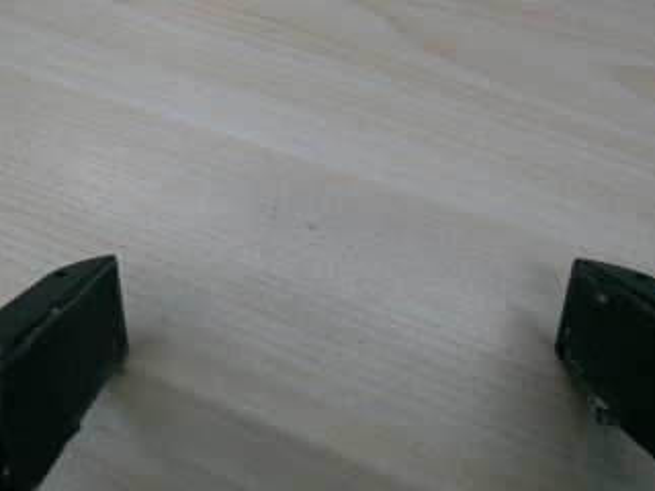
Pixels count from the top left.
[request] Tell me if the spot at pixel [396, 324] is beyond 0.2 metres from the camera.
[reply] no
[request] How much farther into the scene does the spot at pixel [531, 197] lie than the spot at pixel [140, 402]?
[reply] 0.03 metres, approximately.
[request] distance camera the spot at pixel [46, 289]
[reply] Depth: 0.07 metres.
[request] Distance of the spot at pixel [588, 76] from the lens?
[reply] Approximately 0.14 metres.
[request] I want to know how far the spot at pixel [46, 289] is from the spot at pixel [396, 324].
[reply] About 0.07 metres apart.
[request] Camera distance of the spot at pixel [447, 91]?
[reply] The spot at pixel [447, 91] sits about 0.13 metres away.
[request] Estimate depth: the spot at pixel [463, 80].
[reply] The depth is 0.13 metres.
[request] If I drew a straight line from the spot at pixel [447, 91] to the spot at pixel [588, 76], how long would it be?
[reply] Looks like 0.04 metres.
